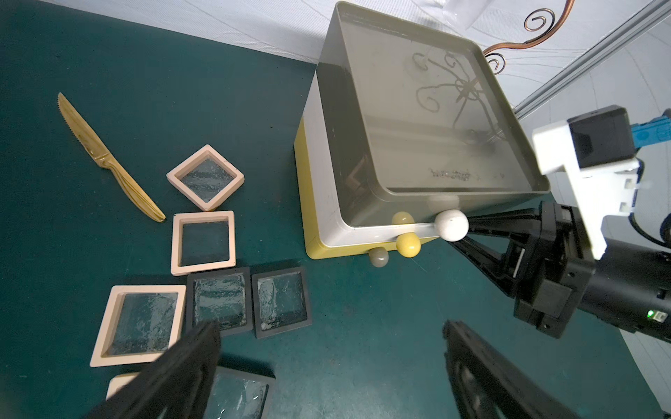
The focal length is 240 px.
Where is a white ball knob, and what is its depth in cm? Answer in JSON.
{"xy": [451, 223], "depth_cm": 20.6}
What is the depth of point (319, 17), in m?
0.437
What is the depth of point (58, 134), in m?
0.297
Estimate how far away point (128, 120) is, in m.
0.331
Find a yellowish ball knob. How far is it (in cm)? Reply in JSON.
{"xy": [409, 245], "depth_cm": 26.1}
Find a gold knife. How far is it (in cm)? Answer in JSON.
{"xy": [82, 131], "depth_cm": 30.3}
